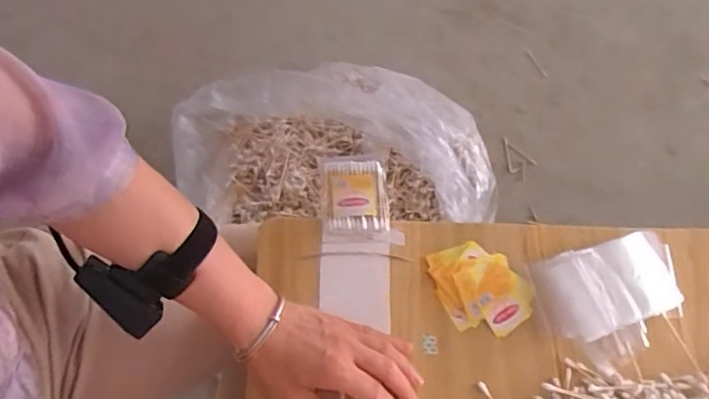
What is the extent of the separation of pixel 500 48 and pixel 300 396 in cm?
96.1

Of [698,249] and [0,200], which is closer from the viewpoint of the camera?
[0,200]

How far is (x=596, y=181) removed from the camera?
1097 mm

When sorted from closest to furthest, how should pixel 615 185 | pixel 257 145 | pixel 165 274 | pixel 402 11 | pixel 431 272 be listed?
pixel 165 274 < pixel 431 272 < pixel 257 145 < pixel 615 185 < pixel 402 11

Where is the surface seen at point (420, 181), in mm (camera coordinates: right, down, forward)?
(104, -29, 927)

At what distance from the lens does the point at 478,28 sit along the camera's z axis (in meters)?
1.246

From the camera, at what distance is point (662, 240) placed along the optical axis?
20.87 inches

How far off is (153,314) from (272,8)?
3.374 ft

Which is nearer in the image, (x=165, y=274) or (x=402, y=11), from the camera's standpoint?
(x=165, y=274)

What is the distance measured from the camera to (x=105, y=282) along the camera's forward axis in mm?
427

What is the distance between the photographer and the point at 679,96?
1220 mm

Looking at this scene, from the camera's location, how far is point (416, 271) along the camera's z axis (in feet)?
1.705

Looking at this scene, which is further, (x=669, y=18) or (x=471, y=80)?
(x=669, y=18)

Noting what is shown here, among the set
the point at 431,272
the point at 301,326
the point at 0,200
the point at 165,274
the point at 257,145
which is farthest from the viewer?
the point at 257,145

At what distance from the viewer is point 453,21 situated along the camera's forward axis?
125.6cm

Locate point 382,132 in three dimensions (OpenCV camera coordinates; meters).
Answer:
(0.044, -0.105, 0.920)

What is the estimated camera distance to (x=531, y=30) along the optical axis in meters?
1.259

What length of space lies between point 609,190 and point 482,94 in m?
0.297

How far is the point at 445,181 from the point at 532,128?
1.039 ft

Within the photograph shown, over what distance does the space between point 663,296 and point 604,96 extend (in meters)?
0.912

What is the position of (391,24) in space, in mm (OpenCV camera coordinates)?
(79, -378, 1268)

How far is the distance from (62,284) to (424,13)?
39.38 inches

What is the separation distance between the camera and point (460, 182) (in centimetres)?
89.4
